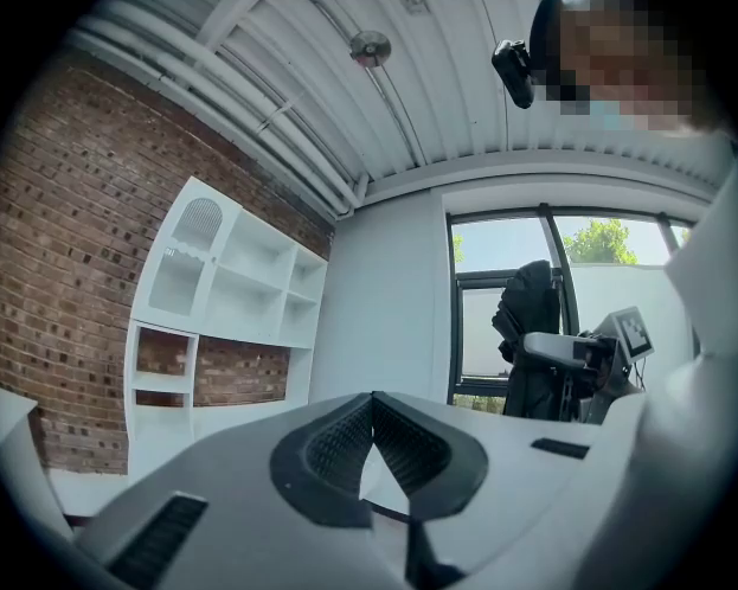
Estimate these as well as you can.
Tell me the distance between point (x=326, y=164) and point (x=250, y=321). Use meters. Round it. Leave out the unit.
1.2
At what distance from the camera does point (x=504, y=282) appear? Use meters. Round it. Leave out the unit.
1.2
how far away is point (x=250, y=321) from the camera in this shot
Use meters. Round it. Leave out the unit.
1.0
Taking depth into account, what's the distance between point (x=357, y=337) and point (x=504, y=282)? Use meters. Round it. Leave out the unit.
1.2
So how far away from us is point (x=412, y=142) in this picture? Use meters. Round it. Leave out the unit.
1.2
